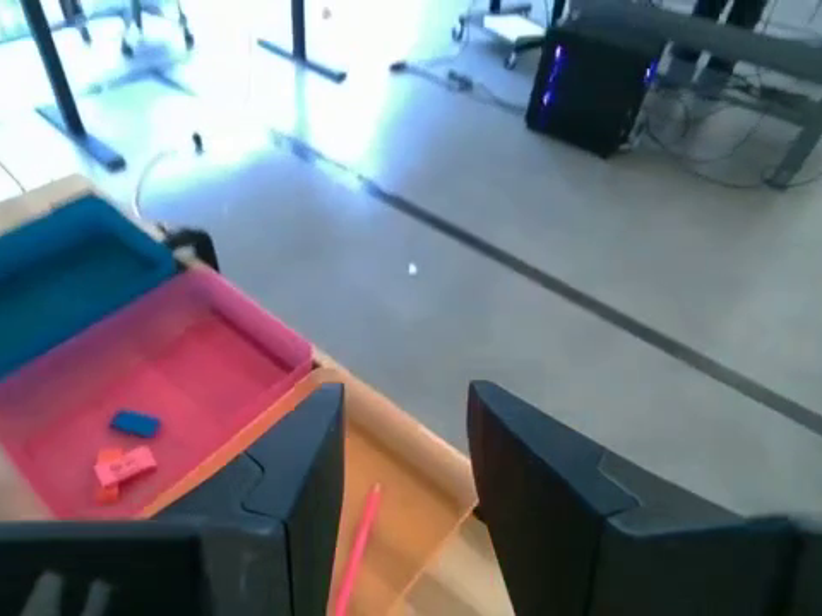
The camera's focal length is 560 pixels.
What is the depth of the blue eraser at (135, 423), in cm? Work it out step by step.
True size ≈ 4.7 cm
Opposite edges: (112, 419), (157, 428)
Apparent size = √((157 − 112)² + (428 − 419)²) = 46 px
Depth = focal length × true size ÷ apparent size = 560 × 4.7 ÷ 46 = 57.2 cm
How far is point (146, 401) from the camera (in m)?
0.572
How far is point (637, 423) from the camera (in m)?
1.606
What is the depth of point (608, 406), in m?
1.642
